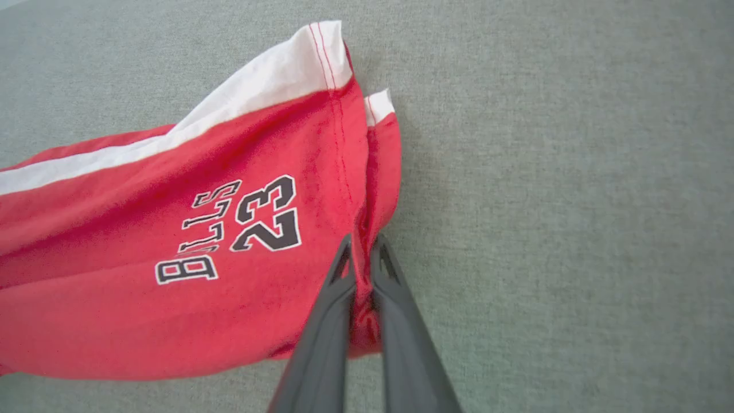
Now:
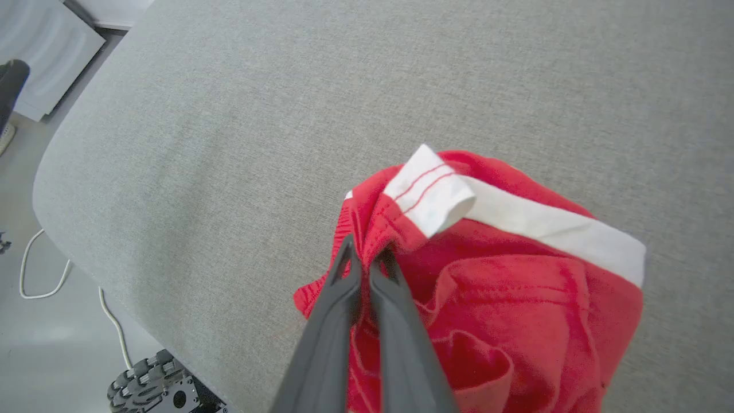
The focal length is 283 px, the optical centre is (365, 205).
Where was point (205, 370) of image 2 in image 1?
out of view
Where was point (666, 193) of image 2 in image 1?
[439, 169]
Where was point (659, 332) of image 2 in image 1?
[457, 339]
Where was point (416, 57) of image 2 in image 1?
[175, 77]
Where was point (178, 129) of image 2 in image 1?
out of view
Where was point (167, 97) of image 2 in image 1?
out of view
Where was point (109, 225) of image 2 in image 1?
out of view
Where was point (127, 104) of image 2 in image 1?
out of view
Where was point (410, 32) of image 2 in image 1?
[170, 48]
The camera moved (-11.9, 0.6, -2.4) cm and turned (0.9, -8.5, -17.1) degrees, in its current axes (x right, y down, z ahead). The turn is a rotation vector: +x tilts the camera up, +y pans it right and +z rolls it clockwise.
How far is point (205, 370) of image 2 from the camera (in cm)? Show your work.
Same point in image 1: out of view, so can't triangulate
Depth ≈ 21.8 cm
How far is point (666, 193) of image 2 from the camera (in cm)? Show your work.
Same point in image 1: (439, 169)
Lens distortion: too large to triangulate
Depth ≈ 16.2 cm
